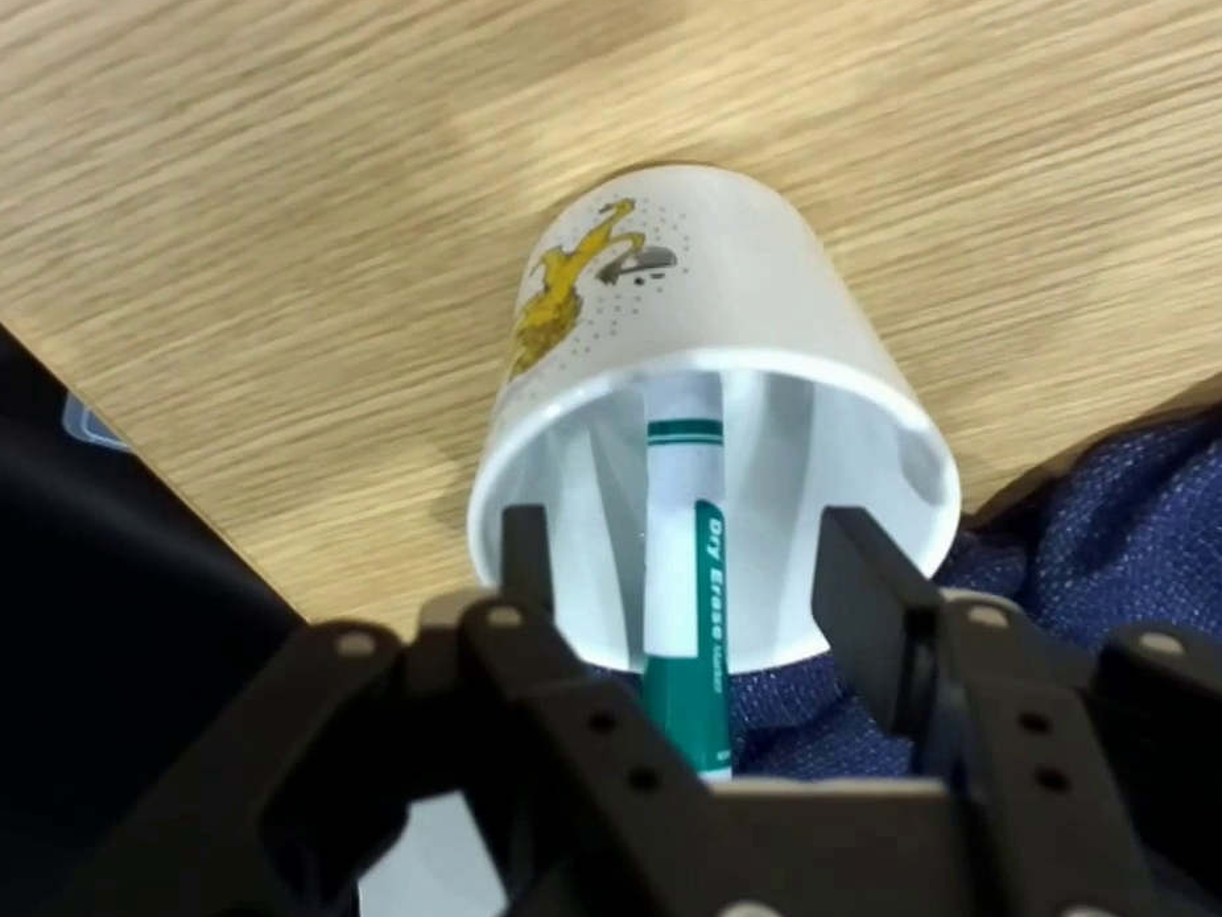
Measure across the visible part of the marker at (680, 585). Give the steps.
Real size ≈ 1.8 cm
Opposite edges: (645, 586), (726, 584)
Apparent size = √((726 - 645)² + (586 - 584)²) = 81 px
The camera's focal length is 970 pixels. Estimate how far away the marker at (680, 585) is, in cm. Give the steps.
Depth = focal length × real size / apparent size = 970 × 1.8 / 81 = 21.6 cm
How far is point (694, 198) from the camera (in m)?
0.211
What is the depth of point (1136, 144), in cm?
22.6
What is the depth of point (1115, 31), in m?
0.208
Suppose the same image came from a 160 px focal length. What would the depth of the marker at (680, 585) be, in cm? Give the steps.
Depth = focal length × real size / apparent size = 160 × 1.8 / 81 = 3.6 cm
